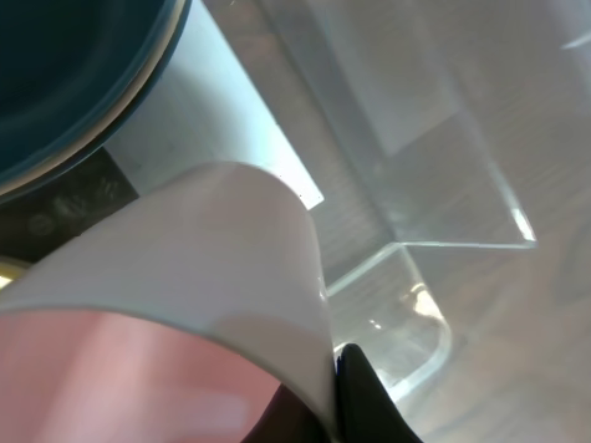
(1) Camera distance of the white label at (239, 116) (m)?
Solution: 0.196 metres.
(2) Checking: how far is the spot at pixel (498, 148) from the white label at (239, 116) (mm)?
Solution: 152 millimetres.
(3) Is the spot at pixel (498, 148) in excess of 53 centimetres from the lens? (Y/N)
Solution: N.
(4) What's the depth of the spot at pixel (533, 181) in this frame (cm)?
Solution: 24.0 centimetres.
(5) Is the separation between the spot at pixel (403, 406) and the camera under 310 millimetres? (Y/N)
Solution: Y.
